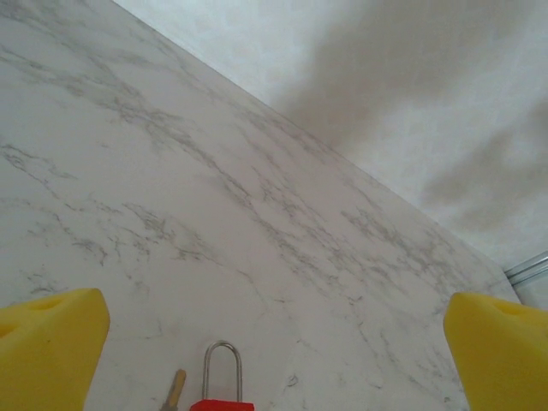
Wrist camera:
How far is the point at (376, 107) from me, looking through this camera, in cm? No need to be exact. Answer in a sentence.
Measured from the camera, the point at (376, 107) is 56 cm away.
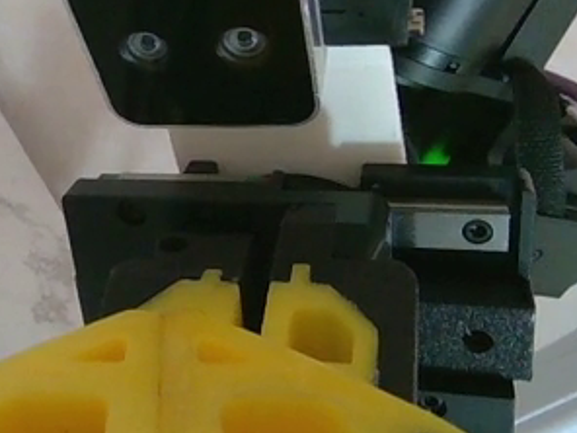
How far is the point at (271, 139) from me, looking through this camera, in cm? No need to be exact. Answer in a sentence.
Measured from the camera, the point at (271, 139) is 17 cm away.
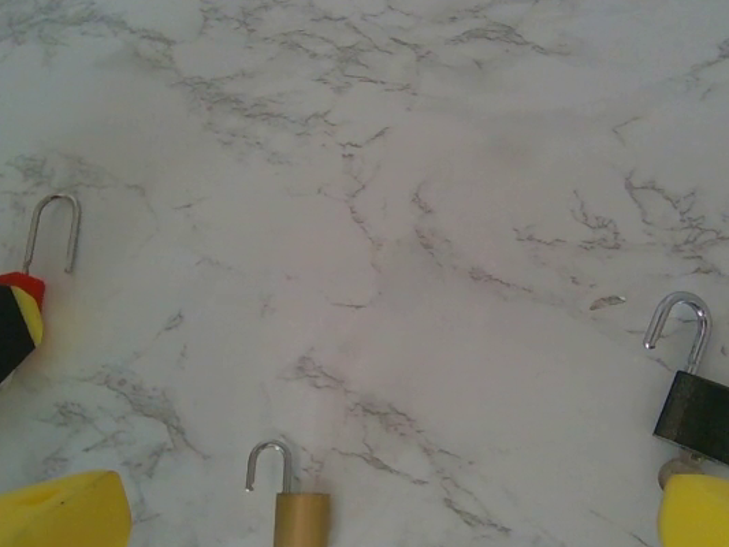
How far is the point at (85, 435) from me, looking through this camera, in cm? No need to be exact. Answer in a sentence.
Measured from the camera, the point at (85, 435) is 30 cm away.
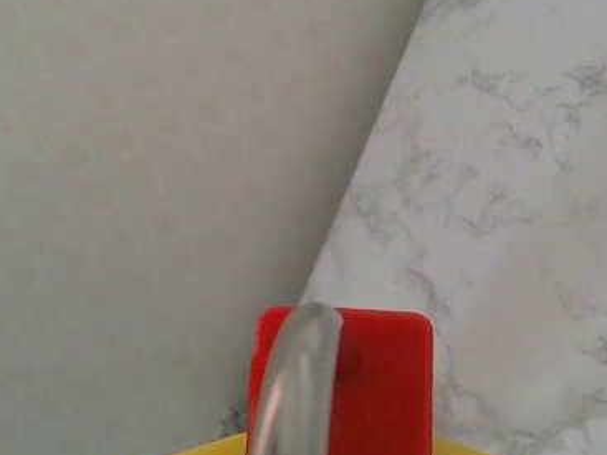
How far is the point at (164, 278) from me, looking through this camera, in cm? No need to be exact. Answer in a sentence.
Measured from the camera, the point at (164, 278) is 72 cm away.
